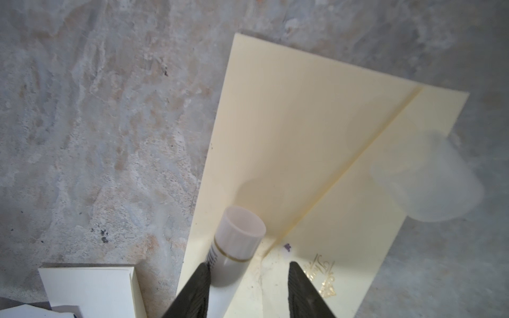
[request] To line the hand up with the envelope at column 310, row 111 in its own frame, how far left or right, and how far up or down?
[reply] Shift 1.4 in right and 2.8 in up.
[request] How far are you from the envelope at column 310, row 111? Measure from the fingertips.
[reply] Estimated at 3.4 in.
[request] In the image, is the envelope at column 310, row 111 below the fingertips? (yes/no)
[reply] No.
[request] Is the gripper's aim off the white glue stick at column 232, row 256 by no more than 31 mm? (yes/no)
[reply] Yes
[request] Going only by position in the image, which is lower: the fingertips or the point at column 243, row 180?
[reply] The fingertips are lower in the image.
